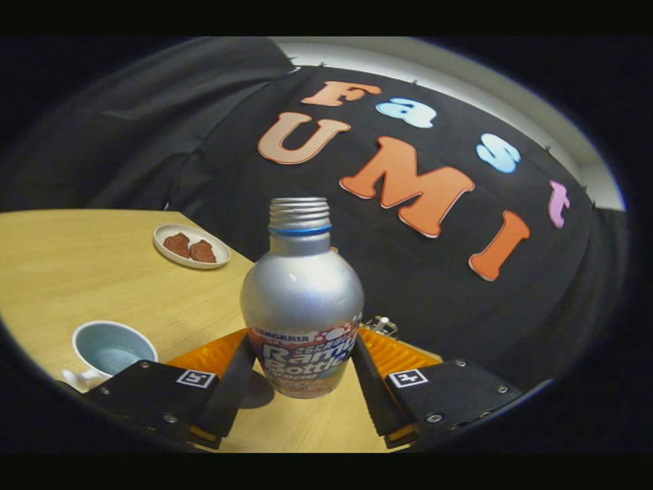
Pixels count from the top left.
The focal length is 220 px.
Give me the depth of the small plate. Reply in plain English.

The small plate sits about 0.414 m away.

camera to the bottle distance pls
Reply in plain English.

Depth: 0.093 m.

